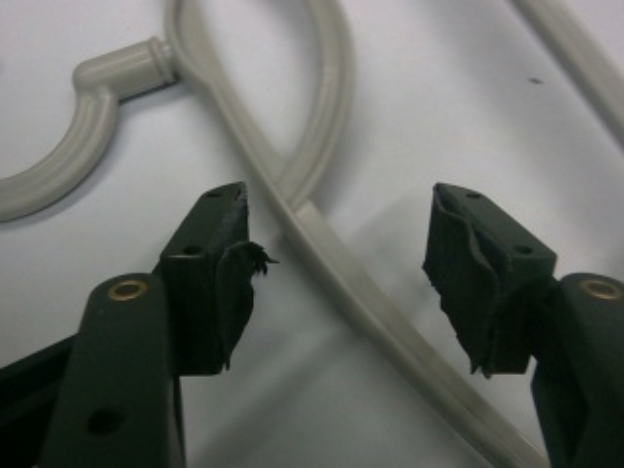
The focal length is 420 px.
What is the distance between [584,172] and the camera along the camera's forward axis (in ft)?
0.420

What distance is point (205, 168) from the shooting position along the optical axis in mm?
124

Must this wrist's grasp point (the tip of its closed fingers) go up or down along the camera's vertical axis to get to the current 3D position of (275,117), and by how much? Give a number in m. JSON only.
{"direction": "up", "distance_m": 0.038}

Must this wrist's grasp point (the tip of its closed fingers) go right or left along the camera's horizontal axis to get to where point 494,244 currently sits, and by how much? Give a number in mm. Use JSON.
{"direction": "right", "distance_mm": 22}

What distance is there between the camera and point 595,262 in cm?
11.7

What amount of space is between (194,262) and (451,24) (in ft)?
0.431

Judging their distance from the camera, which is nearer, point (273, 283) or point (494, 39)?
point (273, 283)

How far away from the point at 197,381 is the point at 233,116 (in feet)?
0.250

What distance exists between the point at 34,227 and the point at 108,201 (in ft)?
0.067

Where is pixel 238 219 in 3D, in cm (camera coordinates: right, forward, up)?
(-1.5, 8.8, 0.3)

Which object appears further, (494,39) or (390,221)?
(494,39)

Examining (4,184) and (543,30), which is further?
(543,30)

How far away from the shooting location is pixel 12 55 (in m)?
0.137

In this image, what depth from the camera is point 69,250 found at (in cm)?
11.4

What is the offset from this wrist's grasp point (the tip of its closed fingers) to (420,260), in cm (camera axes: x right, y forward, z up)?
(2.0, 0.4, -0.5)

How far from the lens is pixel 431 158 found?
12.8cm

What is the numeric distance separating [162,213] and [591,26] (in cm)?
16.1

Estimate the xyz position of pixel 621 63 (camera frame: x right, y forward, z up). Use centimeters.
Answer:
(10.7, 14.5, 5.9)

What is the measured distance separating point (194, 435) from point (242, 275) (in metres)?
0.042

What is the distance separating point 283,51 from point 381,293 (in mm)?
87

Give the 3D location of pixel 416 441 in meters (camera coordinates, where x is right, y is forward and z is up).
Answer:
(0.025, 0.099, -0.049)

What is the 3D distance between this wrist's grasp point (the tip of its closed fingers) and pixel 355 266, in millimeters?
7

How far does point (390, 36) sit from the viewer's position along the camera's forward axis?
0.478 ft

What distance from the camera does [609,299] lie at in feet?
0.209

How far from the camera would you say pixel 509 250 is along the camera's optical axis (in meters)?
0.070
